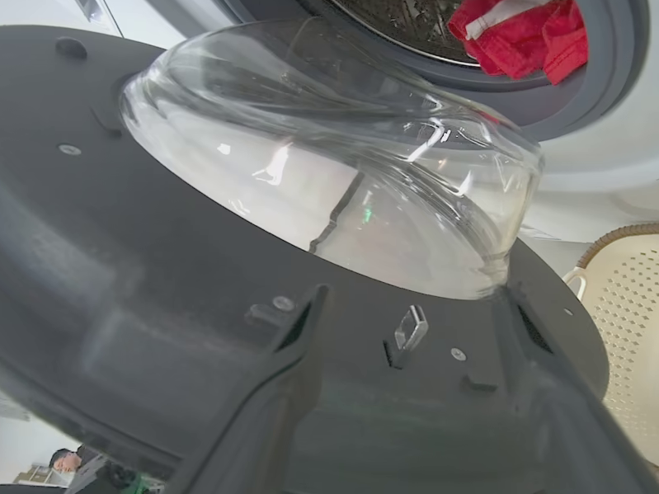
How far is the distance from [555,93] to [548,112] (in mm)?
19

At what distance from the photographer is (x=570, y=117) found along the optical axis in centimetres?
29.0

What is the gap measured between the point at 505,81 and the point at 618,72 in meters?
0.187

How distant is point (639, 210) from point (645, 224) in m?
0.028

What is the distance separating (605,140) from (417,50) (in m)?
0.231

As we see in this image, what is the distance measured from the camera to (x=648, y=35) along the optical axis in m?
0.179

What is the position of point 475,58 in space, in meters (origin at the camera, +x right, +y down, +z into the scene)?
(0.156, -0.204, 0.410)

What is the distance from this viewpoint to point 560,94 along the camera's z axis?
0.319 metres

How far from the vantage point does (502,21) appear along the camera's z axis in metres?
0.353

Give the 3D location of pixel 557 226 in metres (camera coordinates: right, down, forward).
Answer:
(0.351, -0.031, 0.579)

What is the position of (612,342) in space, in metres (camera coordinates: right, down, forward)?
(0.353, 0.122, 0.459)

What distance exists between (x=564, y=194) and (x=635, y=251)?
0.392 feet

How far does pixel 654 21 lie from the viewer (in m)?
0.169

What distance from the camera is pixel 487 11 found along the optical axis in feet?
1.185

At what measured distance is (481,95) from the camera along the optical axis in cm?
40.5

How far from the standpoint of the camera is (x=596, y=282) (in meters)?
0.449

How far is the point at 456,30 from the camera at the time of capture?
375mm
